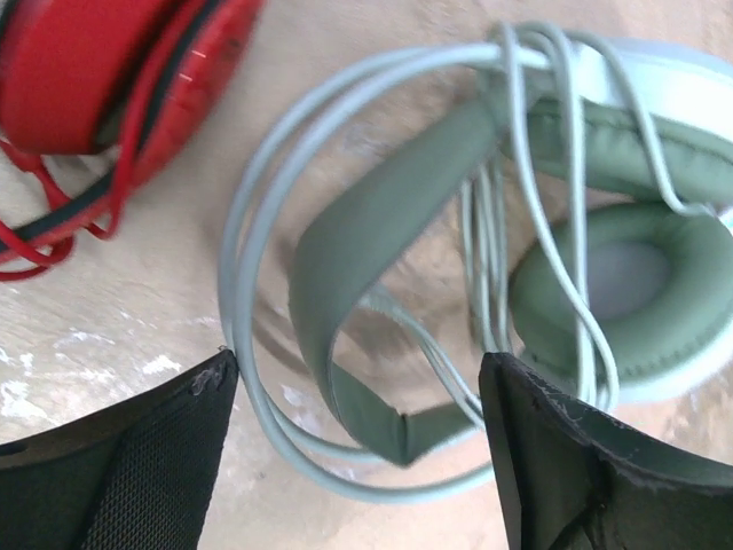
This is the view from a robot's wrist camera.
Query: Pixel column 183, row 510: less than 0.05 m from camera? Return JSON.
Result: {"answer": false}
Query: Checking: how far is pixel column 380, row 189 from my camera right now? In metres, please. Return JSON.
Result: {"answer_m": 0.167}
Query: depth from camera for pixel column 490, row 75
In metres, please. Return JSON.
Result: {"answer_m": 0.187}
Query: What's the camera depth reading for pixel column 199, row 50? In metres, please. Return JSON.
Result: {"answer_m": 0.115}
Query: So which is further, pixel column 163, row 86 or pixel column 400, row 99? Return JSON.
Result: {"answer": "pixel column 400, row 99"}
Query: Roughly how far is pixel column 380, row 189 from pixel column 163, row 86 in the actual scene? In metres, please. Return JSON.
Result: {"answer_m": 0.074}
